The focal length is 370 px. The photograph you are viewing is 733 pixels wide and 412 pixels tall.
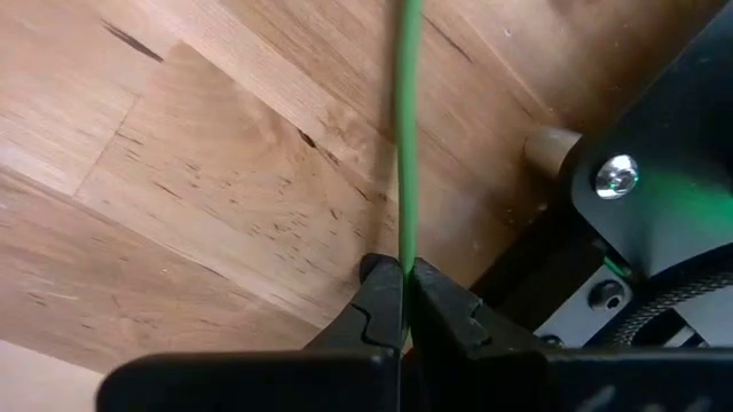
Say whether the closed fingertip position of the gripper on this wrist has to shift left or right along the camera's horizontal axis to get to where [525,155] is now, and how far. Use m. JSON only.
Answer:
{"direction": "right", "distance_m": 0.030}

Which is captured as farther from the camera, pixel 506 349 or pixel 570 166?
pixel 570 166

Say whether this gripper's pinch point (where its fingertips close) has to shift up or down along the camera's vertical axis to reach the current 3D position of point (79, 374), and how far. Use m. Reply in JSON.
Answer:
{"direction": "down", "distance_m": 0.027}

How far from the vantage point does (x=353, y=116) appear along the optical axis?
8.8cm

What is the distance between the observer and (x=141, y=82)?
0.250 feet

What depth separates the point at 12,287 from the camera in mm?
87

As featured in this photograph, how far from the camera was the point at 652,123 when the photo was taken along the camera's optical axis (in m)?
0.079

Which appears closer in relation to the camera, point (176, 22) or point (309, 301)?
point (176, 22)

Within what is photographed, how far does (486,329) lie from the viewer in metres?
0.064

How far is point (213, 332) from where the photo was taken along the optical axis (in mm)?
103

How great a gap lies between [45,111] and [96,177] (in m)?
0.016

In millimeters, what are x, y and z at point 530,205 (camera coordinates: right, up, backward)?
(45, 0, -108)

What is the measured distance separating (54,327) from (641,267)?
0.492ft

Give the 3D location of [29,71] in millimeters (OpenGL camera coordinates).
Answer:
(-68, 26, -72)

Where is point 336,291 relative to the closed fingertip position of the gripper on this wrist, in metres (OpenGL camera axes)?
(-0.022, -0.006, 0.003)

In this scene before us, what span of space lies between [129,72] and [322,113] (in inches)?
1.57

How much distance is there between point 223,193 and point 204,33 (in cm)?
3.5

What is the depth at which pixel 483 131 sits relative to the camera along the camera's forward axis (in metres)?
0.096

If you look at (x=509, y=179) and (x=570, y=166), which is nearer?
(x=570, y=166)

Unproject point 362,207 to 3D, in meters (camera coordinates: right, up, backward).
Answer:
(-0.003, 0.000, -0.098)

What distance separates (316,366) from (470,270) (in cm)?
8.6

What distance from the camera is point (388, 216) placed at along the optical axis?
0.100 metres

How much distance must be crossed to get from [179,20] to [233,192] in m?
0.038

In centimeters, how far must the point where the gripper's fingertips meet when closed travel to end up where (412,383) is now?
3.4

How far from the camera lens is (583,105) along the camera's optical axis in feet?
0.324
